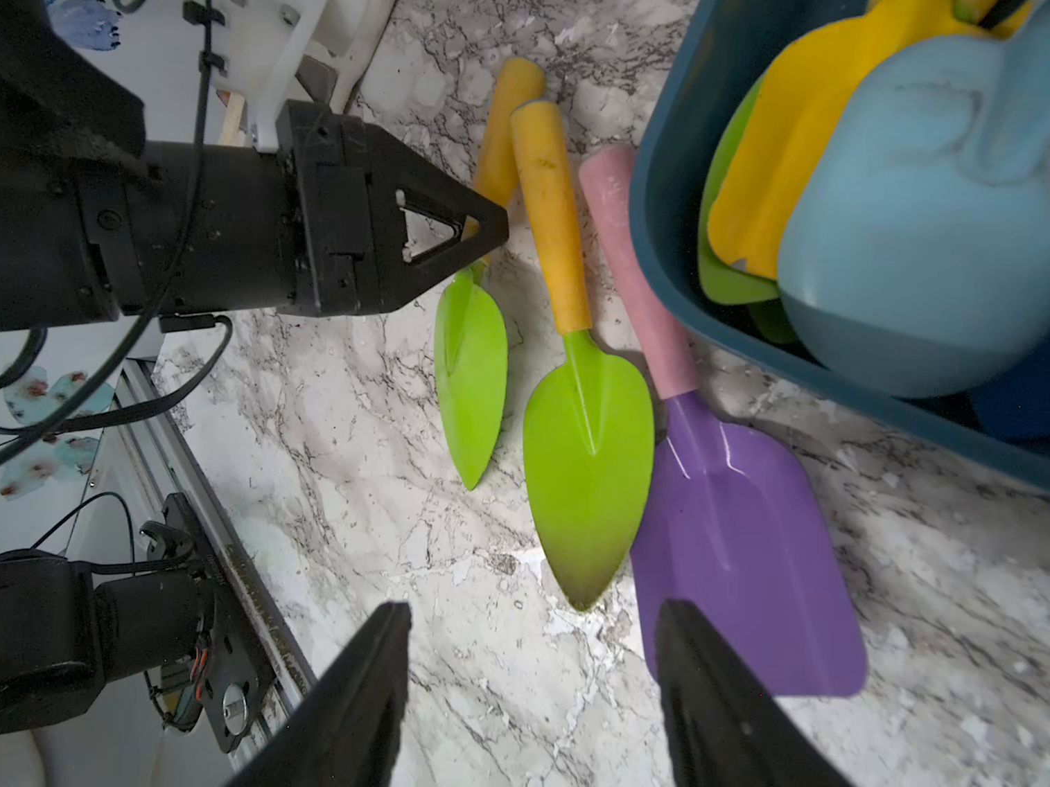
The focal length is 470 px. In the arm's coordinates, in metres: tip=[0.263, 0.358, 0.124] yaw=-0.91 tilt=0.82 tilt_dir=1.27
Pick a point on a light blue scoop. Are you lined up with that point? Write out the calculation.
Light blue scoop: at (976, 192)
Going straight down, the gripper lands at: (667, 549)
Gap right in the picture: about 0.094 m
Gap up in the picture: about 0.095 m
Picture right, in the arm's axes = (cos(yaw), sin(yaw)) = (cos(-0.91), sin(-0.91)) = (0.614, -0.790)
Picture up, in the arm's axes = (-sin(yaw), cos(yaw)) = (0.790, 0.614)
Move = gap right * picture right + gap up * picture up = 0.094 * (0.614, -0.790) + 0.095 * (0.790, 0.614) = (0.133, -0.016) m
Target = tip + move = (0.263, 0.358) + (0.133, -0.016) = (0.396, 0.342) m
Distance to move = sqrt(0.133^2 + (-0.016)^2) = 0.134 m
Lined up (within 0.02 m)? 0.134 >= 0.02, so no
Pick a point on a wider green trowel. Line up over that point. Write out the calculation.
Wider green trowel: at (585, 459)
Going straight down, the gripper lands at: (667, 549)
Gap right in the picture: about -0.038 m
Gap up in the picture: about 0.033 m
Picture right, in the arm's axes = (cos(yaw), sin(yaw)) = (cos(-0.91), sin(-0.91)) = (0.614, -0.790)
Picture up, in the arm's axes = (-sin(yaw), cos(yaw)) = (0.790, 0.614)
Move = gap right * picture right + gap up * picture up = -0.038 * (0.614, -0.790) + 0.033 * (0.790, 0.614) = (0.003, 0.050) m
Target = tip + move = (0.263, 0.358) + (0.003, 0.050) = (0.266, 0.408) m
Distance to move = sqrt(0.003^2 + 0.050^2) = 0.050 m
Lined up before the move (within 0.02 m)? 0.050 >= 0.02, so no
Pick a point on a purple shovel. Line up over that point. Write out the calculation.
Purple shovel: at (738, 545)
Going straight down, the gripper lands at: (667, 549)
Gap right in the picture: about 0.026 m
Gap up in the picture: about 0.004 m
Picture right, in the arm's axes = (cos(yaw), sin(yaw)) = (cos(-0.91), sin(-0.91)) = (0.614, -0.790)
Picture up, in the arm's axes = (-sin(yaw), cos(yaw)) = (0.790, 0.614)
Move = gap right * picture right + gap up * picture up = 0.026 * (0.614, -0.790) + 0.004 * (0.790, 0.614) = (0.019, -0.018) m
Target = tip + move = (0.263, 0.358) + (0.019, -0.018) = (0.282, 0.340) m
Distance to move = sqrt(0.019^2 + (-0.018)^2) = 0.026 m
Lined up before the move (within 0.02 m)? 0.026 >= 0.02, so no
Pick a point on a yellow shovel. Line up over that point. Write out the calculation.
Yellow shovel: at (789, 135)
Going straight down, the gripper lands at: (667, 549)
Gap right in the picture: about 0.055 m
Gap up in the picture: about 0.132 m
Picture right, in the arm's axes = (cos(yaw), sin(yaw)) = (cos(-0.91), sin(-0.91)) = (0.614, -0.790)
Picture up, in the arm's axes = (-sin(yaw), cos(yaw)) = (0.790, 0.614)
Move = gap right * picture right + gap up * picture up = 0.055 * (0.614, -0.790) + 0.132 * (0.790, 0.614) = (0.138, 0.038) m
Target = tip + move = (0.263, 0.358) + (0.138, 0.038) = (0.401, 0.396) m
Distance to move = sqrt(0.138^2 + 0.038^2) = 0.143 m
Lined up before the move (within 0.02 m)? 0.143 >= 0.02, so no
